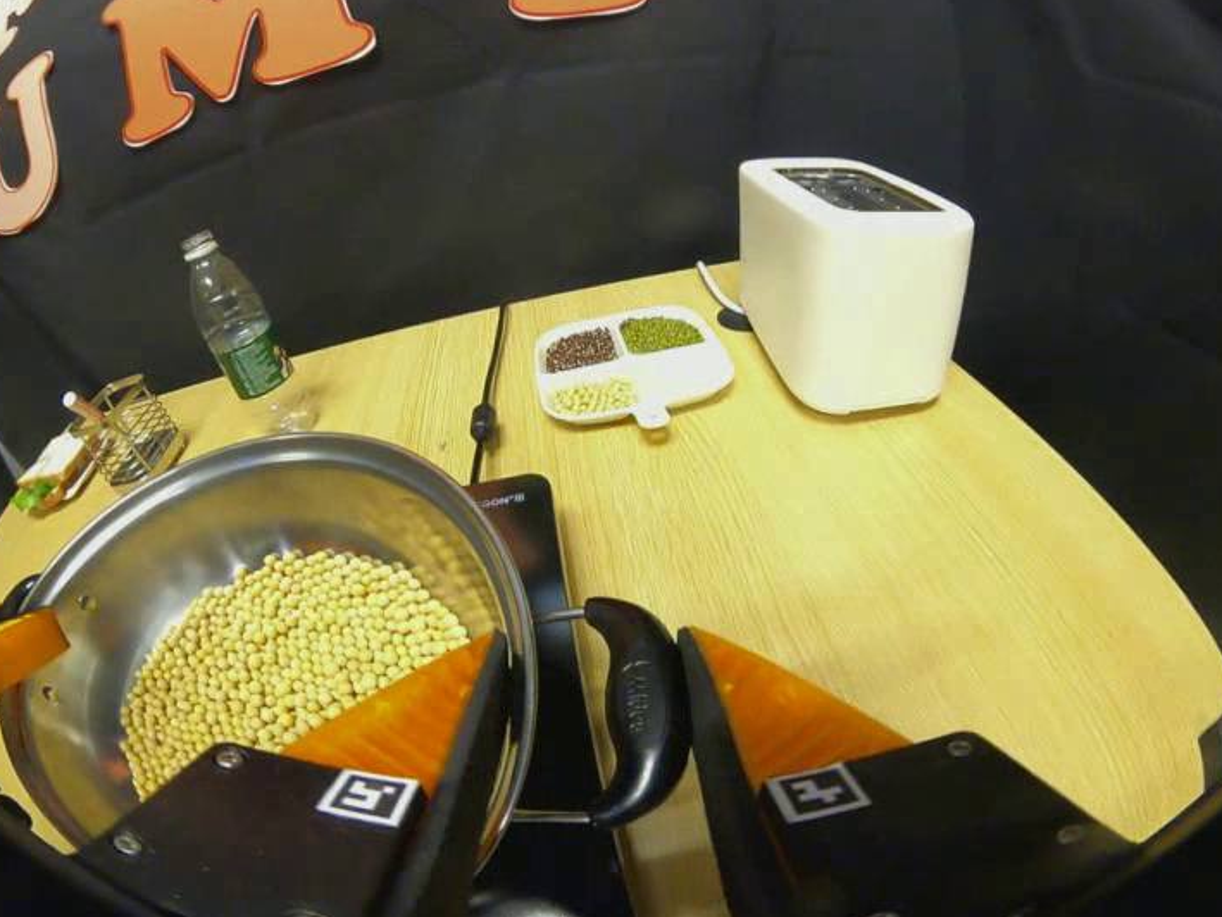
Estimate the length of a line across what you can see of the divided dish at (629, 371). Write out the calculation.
Real span ≈ 15.9 cm
Edge pixels: (536, 390), (728, 351)
Apparent span = √((728 - 536)² + (390 - 351)²) = 196 px
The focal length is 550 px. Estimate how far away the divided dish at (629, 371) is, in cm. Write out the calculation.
Depth = focal length × real span / apparent span = 550 × 15.9 / 196 = 44.6 cm
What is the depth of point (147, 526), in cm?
21.9
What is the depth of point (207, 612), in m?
0.220
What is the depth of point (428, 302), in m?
0.678
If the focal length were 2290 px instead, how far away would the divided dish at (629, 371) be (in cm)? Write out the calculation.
Depth = focal length × real span / apparent span = 2290 × 15.9 / 196 = 185.8 cm
